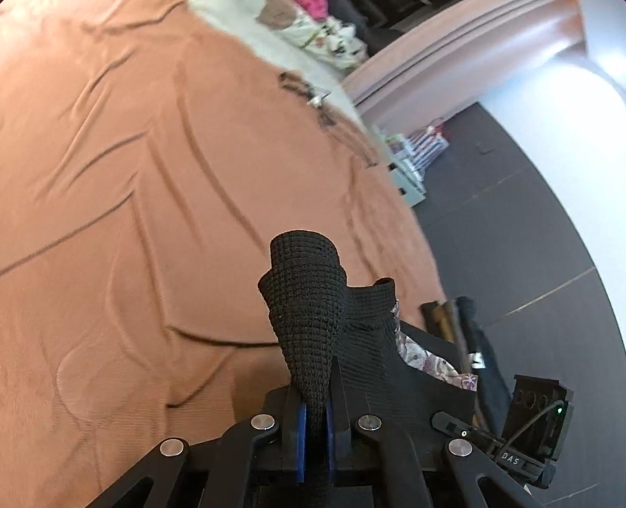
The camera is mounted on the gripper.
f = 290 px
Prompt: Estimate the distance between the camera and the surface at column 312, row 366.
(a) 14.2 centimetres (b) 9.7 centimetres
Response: (b)

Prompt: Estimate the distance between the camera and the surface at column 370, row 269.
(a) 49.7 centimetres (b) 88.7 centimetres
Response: (a)

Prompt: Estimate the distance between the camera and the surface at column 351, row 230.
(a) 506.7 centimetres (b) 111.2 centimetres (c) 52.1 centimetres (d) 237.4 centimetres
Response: (c)

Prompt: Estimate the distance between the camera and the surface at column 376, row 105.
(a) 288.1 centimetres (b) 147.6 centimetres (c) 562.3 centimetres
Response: (b)

